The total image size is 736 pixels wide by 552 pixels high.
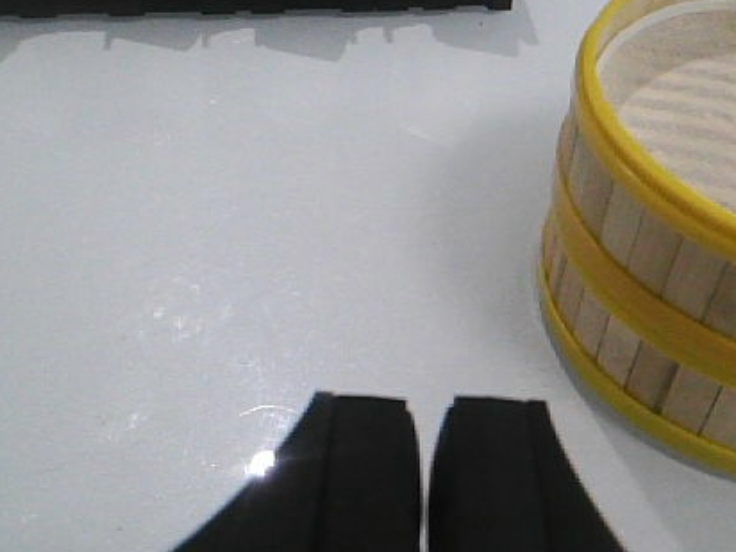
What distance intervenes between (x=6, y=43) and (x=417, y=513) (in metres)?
0.57

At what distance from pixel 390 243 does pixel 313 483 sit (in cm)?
37.4

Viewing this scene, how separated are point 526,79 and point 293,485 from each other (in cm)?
50.6

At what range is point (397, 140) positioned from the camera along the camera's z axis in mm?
521

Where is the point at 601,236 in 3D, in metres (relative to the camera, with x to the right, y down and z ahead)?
(0.094, -0.016, 0.348)

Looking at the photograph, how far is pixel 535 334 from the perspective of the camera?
1.378 ft

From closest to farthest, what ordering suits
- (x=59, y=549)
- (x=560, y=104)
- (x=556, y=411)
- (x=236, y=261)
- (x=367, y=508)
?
1. (x=367, y=508)
2. (x=59, y=549)
3. (x=556, y=411)
4. (x=236, y=261)
5. (x=560, y=104)

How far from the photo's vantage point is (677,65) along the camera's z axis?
1.333 feet

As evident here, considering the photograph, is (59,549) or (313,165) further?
(313,165)

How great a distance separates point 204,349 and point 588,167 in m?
0.20

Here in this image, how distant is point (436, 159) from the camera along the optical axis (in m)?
0.51

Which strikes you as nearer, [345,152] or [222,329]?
[222,329]

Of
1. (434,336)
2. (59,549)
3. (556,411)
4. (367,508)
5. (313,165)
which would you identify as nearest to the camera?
(367,508)

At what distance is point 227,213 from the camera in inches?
18.83

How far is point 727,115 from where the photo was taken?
15.20 inches

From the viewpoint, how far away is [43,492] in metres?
0.37

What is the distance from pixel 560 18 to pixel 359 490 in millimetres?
572

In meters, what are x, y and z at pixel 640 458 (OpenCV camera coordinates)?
(0.118, 0.079, 0.373)

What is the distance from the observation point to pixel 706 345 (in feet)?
1.07

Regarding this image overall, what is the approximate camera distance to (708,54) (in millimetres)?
413

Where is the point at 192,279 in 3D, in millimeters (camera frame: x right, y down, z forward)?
(-88, 2, 445)

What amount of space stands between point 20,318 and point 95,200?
0.09 meters

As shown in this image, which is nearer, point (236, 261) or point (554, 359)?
point (554, 359)
